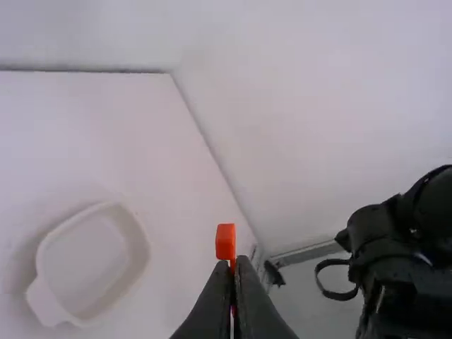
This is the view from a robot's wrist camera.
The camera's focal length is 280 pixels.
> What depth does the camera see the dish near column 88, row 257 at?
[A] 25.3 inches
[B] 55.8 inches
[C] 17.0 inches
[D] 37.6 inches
[C] 17.0 inches
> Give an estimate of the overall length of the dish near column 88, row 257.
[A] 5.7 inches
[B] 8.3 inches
[B] 8.3 inches
